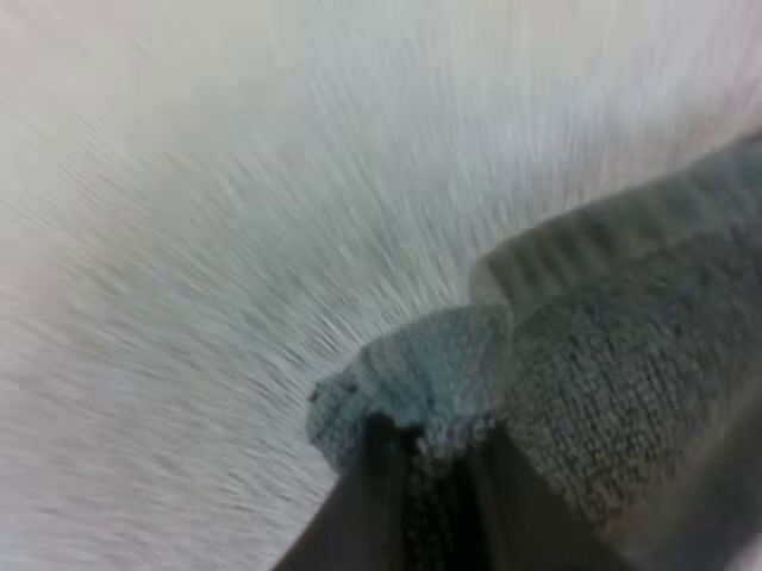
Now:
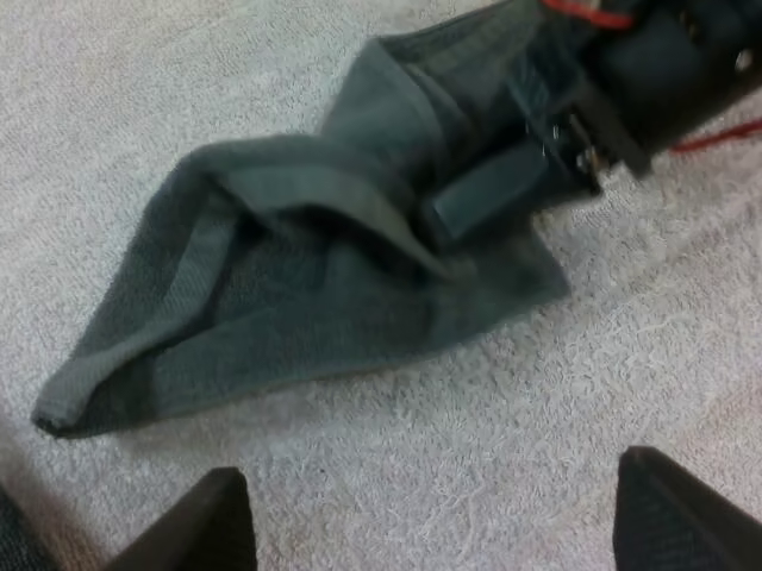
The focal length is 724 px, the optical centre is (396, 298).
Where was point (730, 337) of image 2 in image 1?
out of view
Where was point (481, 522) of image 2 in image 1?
out of view
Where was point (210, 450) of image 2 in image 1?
out of view
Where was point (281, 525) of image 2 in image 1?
out of view
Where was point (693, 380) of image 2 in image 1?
out of view
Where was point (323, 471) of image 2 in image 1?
out of view
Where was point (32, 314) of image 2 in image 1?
out of view
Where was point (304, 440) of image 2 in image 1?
out of view
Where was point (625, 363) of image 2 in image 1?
out of view
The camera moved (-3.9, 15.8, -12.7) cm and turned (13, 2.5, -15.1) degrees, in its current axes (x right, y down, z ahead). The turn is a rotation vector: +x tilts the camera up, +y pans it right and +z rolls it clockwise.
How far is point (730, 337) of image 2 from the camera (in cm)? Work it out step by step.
Match in image 1: out of view, so can't triangulate
Depth by eye ≈ 32.9 cm
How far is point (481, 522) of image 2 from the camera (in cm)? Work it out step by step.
Match in image 1: out of view, so can't triangulate
Depth by eye ≈ 28.9 cm
